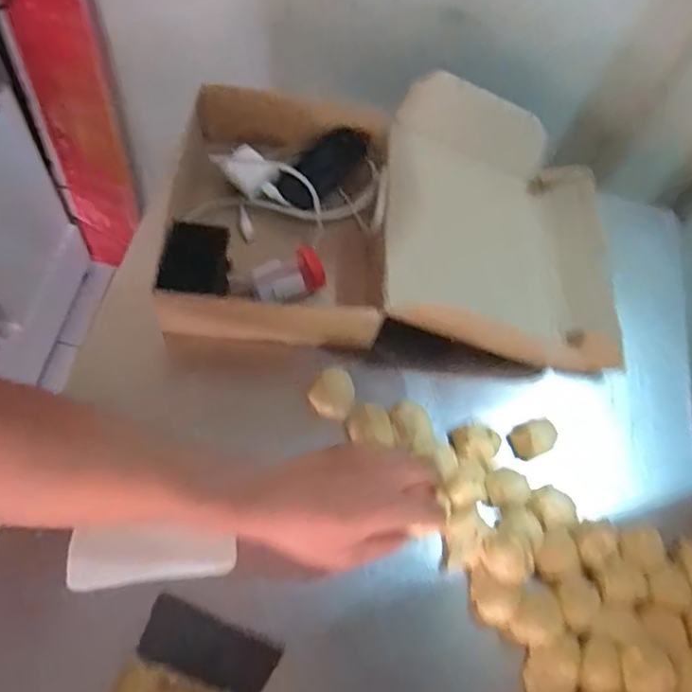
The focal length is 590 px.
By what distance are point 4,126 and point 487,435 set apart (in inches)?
36.50

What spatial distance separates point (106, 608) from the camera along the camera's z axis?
19.77 inches

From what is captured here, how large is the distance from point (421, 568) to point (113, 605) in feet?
0.866

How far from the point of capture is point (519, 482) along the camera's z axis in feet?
1.759

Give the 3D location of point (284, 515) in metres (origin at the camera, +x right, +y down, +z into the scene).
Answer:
(-0.046, 0.126, 0.441)

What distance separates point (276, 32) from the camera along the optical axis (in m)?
1.259

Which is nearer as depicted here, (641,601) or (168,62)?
(641,601)

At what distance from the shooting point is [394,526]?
0.453m

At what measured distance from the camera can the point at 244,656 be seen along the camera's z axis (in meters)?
0.454

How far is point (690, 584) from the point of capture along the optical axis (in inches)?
20.32

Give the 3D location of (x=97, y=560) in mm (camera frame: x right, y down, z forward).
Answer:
(-196, 170, 468)

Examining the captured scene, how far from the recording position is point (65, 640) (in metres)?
0.489

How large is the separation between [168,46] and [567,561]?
1.309 m

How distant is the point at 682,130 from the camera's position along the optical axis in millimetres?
928

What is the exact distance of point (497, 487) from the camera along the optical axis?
54.0 cm

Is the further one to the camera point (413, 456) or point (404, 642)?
point (404, 642)

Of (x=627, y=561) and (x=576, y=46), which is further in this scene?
(x=576, y=46)

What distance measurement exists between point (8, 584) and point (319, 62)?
121.2 cm

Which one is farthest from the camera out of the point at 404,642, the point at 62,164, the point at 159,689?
the point at 62,164

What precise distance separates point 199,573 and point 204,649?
5.6 cm

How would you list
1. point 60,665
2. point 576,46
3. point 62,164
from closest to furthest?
1. point 60,665
2. point 576,46
3. point 62,164

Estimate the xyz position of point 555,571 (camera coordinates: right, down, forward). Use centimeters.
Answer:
(17.9, 19.3, 51.4)

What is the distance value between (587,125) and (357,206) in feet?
1.889
